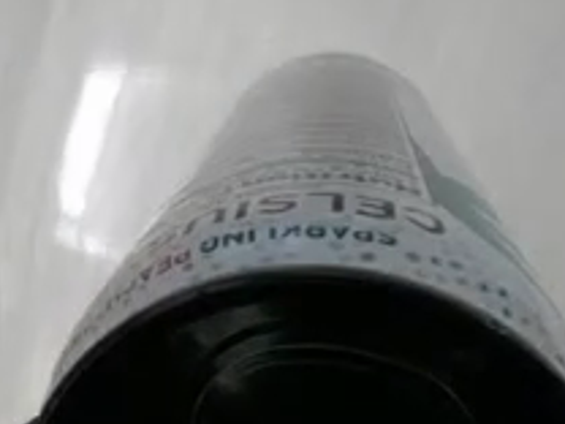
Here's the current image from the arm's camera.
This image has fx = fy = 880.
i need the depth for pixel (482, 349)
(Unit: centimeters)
Approximately 7.9 centimeters
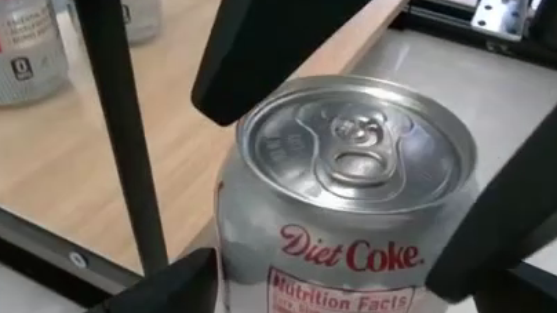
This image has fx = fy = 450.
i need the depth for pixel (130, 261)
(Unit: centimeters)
Approximately 16.6 centimeters
